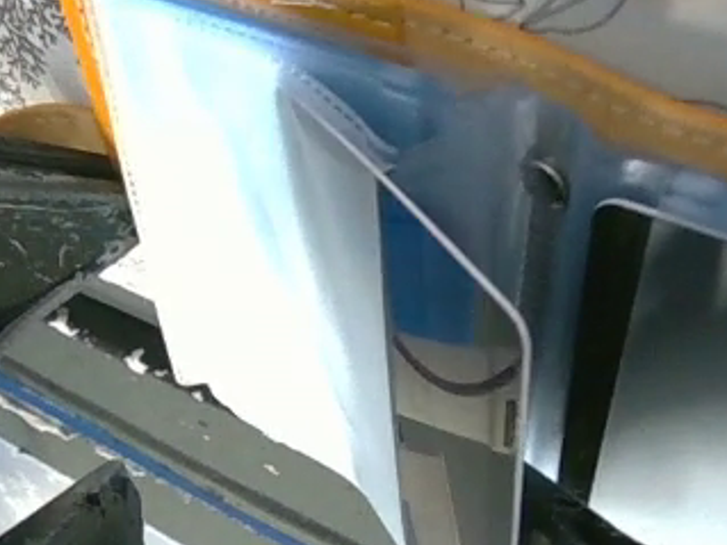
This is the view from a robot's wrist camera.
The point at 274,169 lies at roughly 13.7 centimetres from the camera.
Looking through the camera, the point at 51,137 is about 17.1 centimetres away.
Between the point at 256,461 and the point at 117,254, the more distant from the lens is the point at 256,461.
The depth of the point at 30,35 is 16.5 centimetres.
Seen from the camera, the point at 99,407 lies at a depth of 29.2 centimetres.
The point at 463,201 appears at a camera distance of 11.4 centimetres.
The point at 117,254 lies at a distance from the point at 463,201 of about 8.1 centimetres.
